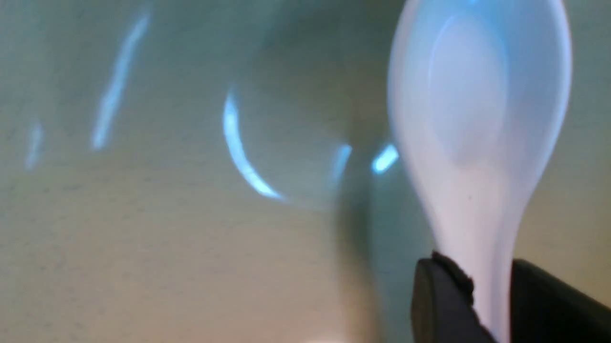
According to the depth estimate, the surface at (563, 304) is nine centimetres from the camera.
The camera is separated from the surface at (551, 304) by ten centimetres.
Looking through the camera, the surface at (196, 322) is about sixteen centimetres away.
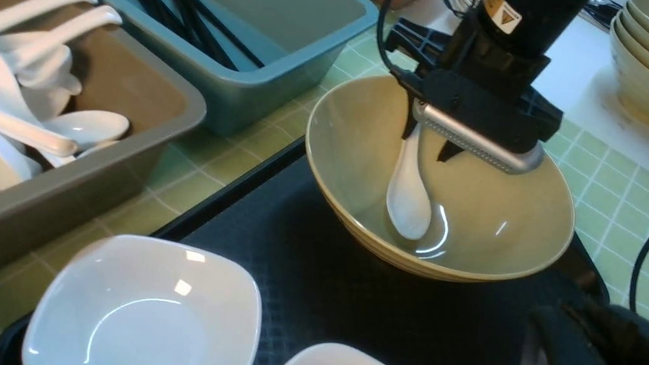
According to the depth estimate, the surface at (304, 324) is forty-one centimetres from the camera.
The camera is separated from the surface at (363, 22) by fifty-seven centimetres.
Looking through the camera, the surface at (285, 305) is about forty-two centimetres away.
